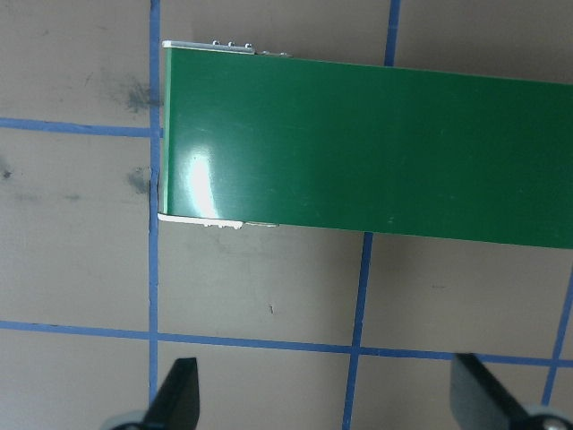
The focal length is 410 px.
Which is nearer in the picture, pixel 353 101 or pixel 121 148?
pixel 353 101

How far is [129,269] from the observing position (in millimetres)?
480

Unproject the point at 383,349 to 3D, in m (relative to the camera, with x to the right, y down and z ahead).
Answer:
(0.111, 0.165, 0.499)

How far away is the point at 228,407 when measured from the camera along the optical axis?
516 mm

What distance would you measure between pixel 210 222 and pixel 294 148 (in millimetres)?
108

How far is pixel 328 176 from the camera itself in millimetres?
388

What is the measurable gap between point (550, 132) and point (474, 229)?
113 millimetres

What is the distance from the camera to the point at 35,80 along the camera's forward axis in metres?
0.438

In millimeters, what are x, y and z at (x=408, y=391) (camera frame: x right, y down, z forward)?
(144, 220, 510)

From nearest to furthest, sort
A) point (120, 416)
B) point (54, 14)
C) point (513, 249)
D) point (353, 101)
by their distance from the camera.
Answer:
point (353, 101), point (54, 14), point (513, 249), point (120, 416)

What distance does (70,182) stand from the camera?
0.460 meters

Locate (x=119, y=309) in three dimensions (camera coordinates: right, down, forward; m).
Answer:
(-0.204, 0.115, 0.490)

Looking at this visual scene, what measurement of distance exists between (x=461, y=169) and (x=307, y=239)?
0.179m

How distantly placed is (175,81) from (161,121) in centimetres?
8.7

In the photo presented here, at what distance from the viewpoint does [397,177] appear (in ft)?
1.274

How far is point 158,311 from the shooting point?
1.610ft

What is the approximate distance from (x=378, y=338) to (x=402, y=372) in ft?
0.181

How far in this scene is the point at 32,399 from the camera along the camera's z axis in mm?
516

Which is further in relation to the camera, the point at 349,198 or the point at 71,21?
the point at 71,21

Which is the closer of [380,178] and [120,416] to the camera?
[380,178]

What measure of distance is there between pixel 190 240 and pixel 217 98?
17.5 centimetres

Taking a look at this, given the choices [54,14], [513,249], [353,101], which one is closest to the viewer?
[353,101]

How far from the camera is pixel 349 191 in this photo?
1.281 feet
